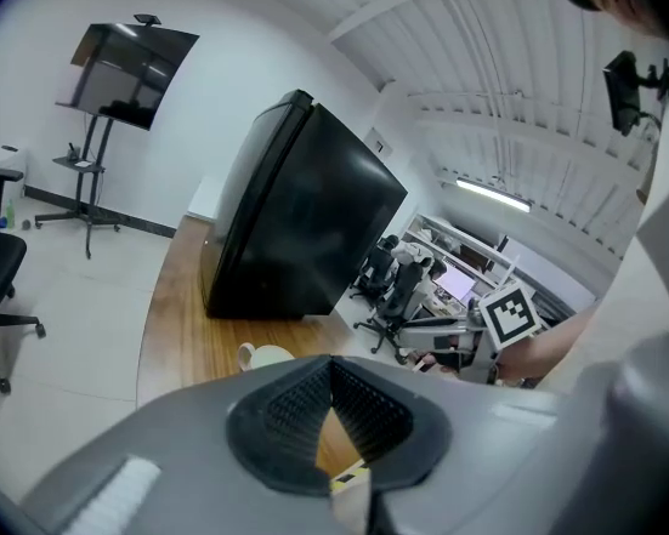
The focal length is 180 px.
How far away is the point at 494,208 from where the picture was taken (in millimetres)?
2704

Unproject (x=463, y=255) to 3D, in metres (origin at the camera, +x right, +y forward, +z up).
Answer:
(3.145, 3.982, 0.293)

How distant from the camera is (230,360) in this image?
1.004 ft

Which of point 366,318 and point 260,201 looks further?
point 366,318

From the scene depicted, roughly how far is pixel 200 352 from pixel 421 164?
3.518m

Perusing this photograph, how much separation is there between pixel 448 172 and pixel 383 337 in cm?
320.6

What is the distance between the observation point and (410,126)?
2.091m

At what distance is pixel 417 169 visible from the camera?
2686mm

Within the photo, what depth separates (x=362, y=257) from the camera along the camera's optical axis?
1.731ft

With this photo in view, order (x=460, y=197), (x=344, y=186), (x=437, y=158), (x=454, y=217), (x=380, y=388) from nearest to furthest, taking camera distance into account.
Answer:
(x=380, y=388) < (x=344, y=186) < (x=437, y=158) < (x=460, y=197) < (x=454, y=217)

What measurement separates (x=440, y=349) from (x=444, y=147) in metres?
3.355

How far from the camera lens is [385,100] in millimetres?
1705

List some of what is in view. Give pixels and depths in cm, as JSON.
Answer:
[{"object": "cup", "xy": [255, 353], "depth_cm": 26.0}]

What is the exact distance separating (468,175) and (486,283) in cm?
190.2

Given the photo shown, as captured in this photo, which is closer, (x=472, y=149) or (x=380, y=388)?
(x=380, y=388)

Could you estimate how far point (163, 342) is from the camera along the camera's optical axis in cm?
24.4

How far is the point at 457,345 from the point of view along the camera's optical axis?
0.714ft

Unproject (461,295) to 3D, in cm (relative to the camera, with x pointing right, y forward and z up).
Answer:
(170.5, 217.5, -37.4)
